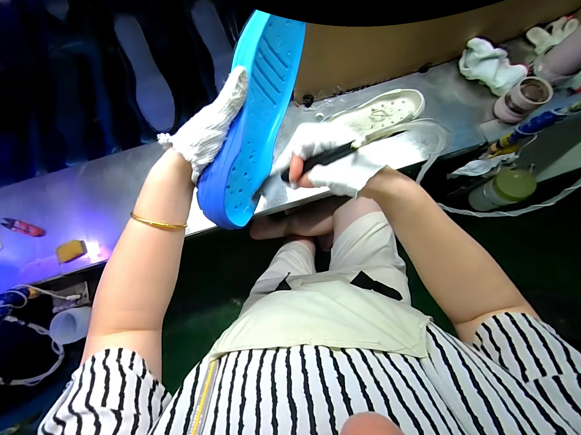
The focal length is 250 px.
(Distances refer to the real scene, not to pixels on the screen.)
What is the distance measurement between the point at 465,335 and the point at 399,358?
0.141 metres

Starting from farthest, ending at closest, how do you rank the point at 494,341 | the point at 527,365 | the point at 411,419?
the point at 494,341 → the point at 527,365 → the point at 411,419

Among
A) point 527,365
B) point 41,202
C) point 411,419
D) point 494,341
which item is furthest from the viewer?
point 41,202

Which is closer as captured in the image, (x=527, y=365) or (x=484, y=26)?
(x=527, y=365)

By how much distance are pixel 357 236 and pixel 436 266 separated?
0.289 m

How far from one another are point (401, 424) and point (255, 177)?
0.961 ft

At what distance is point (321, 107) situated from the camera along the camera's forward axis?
1.947ft

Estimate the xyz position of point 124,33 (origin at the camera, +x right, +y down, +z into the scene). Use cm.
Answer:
(-37.7, -42.0, 57.5)

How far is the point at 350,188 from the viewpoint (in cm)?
24.3

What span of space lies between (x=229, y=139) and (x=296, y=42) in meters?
0.164

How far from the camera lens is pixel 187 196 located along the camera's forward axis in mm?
299

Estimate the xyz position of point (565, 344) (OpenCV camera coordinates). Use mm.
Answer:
(234, 108, 215)

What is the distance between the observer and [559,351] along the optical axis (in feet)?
0.685

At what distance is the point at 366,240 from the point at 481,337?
322 mm

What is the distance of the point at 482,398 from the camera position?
0.551 feet

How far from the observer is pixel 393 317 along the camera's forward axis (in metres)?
0.246

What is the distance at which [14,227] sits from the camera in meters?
0.563

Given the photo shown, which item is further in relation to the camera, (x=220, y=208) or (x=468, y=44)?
(x=468, y=44)

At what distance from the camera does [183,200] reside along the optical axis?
0.297 metres

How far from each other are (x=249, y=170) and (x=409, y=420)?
293 millimetres

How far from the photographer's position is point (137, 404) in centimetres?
20.9

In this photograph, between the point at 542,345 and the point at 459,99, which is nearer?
the point at 542,345

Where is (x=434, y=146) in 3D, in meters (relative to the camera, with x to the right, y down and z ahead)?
(0.318, -0.157, 0.560)
